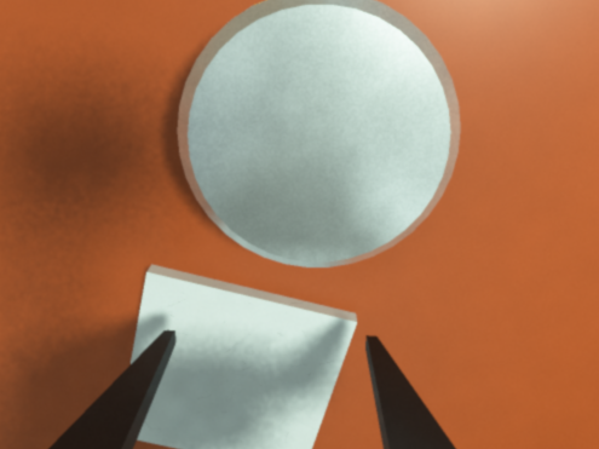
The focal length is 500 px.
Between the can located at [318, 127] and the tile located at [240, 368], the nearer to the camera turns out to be the can.
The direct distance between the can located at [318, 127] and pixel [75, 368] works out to 159mm.
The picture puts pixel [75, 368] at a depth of 222mm.
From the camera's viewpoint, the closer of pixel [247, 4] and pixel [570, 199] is pixel [247, 4].
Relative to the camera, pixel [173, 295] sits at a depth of 199mm.
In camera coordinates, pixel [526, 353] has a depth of 215mm.
